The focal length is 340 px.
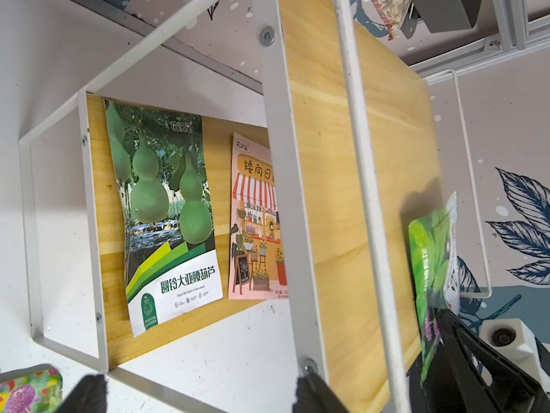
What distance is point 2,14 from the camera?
320mm

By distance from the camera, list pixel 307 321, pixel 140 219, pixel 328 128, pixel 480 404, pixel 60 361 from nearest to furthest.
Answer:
pixel 307 321 < pixel 328 128 < pixel 140 219 < pixel 480 404 < pixel 60 361

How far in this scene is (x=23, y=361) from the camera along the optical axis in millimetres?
310

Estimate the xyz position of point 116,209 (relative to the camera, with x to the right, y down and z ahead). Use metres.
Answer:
(-0.112, 0.002, 0.220)

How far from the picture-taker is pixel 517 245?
2.421 feet

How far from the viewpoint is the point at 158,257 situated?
0.782 feet

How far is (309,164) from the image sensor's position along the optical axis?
144 mm

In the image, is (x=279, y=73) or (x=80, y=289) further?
(x=80, y=289)

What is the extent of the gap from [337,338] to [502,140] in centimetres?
74.9

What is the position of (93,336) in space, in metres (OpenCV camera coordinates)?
(-0.218, 0.147, 0.376)

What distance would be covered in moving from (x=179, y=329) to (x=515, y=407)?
0.235m

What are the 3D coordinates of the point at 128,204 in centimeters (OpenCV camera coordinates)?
(-10.5, -0.1, 22.5)

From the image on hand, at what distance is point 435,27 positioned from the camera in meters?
0.392

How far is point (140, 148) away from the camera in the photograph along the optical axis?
23.3cm

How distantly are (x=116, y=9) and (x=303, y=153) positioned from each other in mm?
482

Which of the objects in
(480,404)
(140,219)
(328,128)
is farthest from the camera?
(480,404)

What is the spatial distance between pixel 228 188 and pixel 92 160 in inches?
4.64

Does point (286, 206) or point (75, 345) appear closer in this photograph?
point (286, 206)

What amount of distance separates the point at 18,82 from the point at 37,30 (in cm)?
7.0

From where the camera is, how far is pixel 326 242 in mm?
147

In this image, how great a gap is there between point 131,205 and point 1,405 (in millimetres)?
250

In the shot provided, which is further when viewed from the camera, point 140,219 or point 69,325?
point 69,325

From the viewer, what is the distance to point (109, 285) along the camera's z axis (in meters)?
0.214
